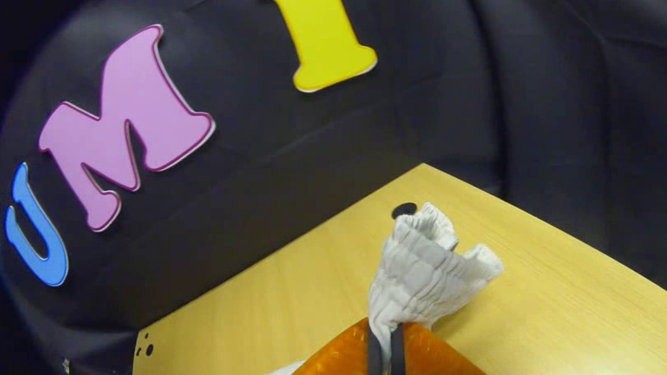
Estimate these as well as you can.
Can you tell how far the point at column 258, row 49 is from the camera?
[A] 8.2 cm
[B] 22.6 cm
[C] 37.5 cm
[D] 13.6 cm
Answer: C
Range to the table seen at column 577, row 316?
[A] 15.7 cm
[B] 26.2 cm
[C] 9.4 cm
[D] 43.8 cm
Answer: A
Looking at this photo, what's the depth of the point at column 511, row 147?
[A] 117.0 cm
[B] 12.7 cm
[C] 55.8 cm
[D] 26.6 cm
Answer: C
